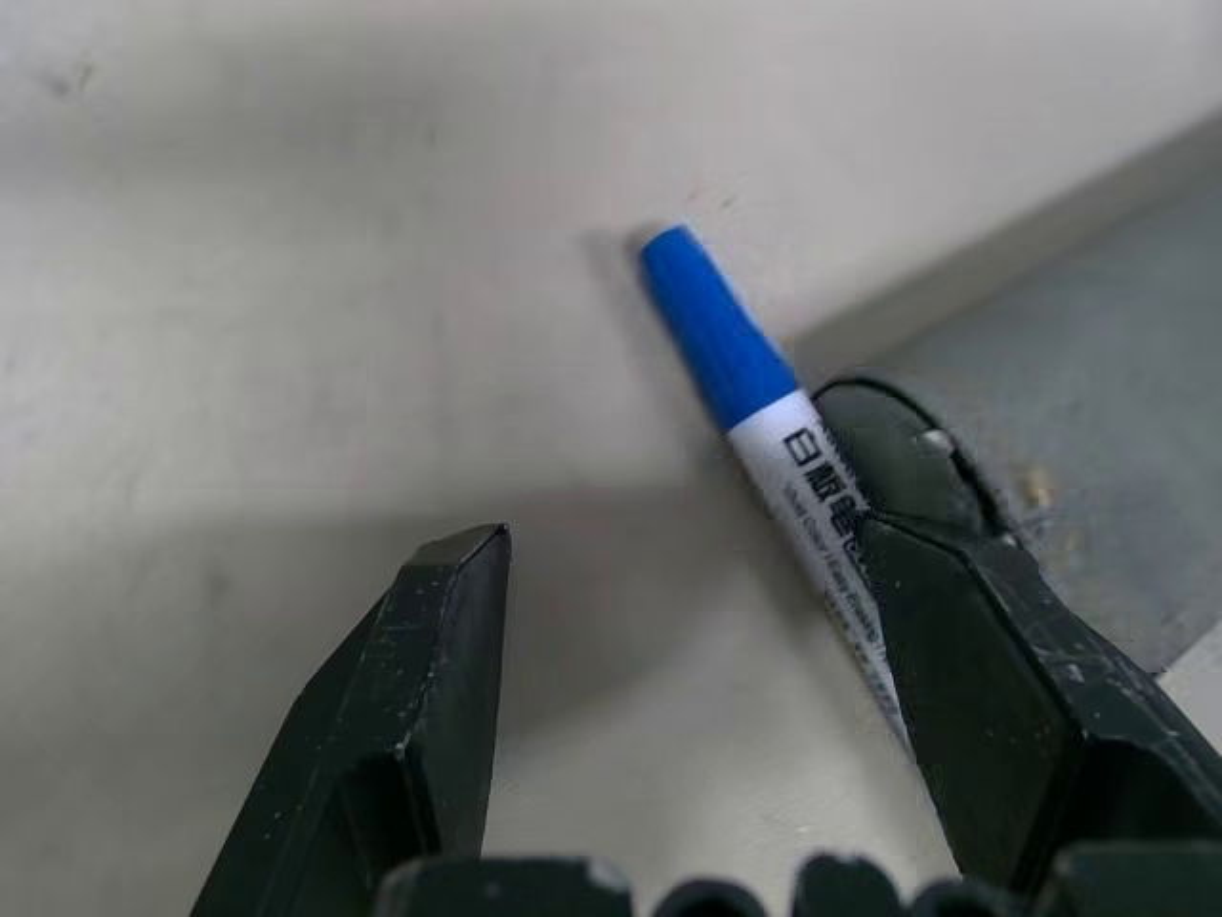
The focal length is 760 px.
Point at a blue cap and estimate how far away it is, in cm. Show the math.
Position in the image: (739, 373)
Edge pixels: (660, 236), (761, 407)
Size in pixels = √((761 − 660)² + (407 − 236)²) = 199 px
Real size ≈ 3.2 cm
Distance from the camera = focal length × real size / size in pixels = 760 × 3.2 / 199 = 12.2 cm
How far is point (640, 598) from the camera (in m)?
0.11
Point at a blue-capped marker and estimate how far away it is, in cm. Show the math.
Position in the image: (774, 428)
Edge pixels: (764, 497), (839, 454)
Size in pixels = √((839 − 764)² + (497 − 454)²) = 86 px
Real size ≈ 1.3 cm
Distance from the camera = focal length × real size / size in pixels = 760 × 1.3 / 86 = 11.5 cm
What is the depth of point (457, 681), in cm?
7.4
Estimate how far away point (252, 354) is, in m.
0.11
